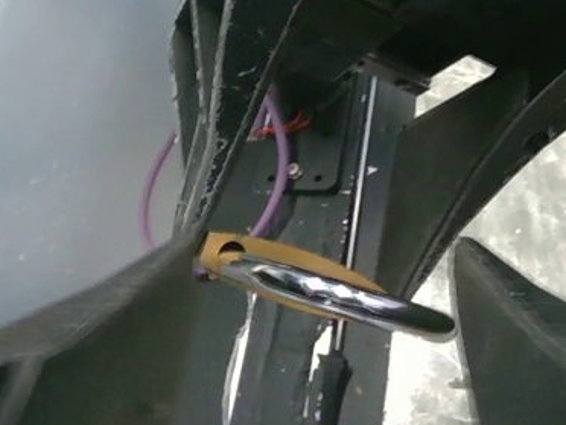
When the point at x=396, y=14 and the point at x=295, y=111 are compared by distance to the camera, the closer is the point at x=396, y=14.
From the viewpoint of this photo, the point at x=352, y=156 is 476 mm away.
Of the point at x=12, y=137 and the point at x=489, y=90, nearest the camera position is the point at x=489, y=90.
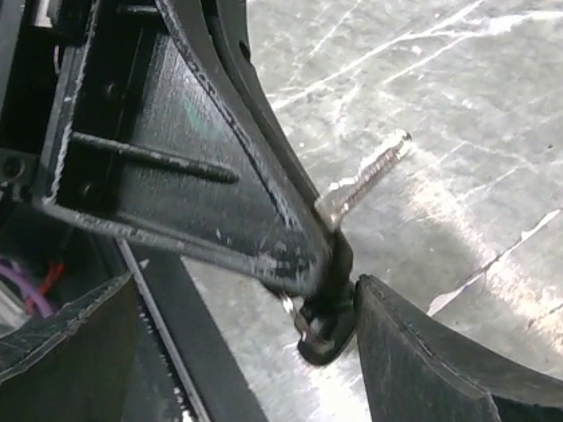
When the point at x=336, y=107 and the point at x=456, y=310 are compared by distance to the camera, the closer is the point at x=456, y=310.
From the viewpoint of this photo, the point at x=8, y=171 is 144 mm away.
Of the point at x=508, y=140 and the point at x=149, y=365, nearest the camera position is the point at x=508, y=140.
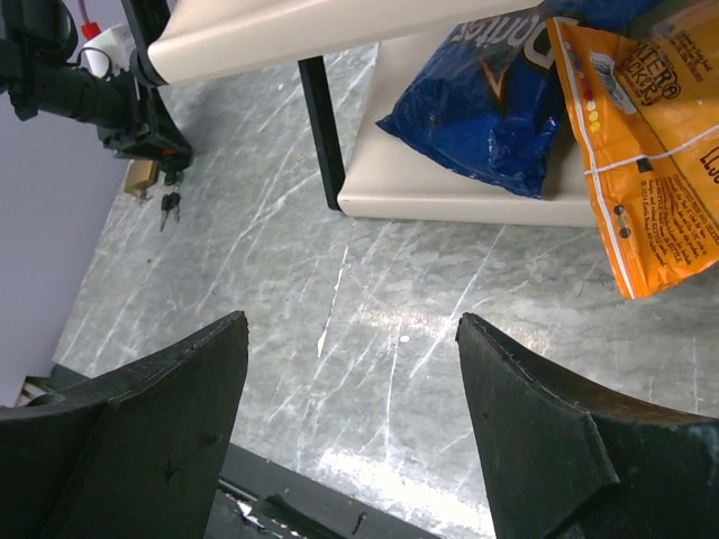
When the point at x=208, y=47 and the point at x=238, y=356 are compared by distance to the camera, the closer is the point at x=238, y=356.
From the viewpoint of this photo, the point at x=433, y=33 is 426 mm away.
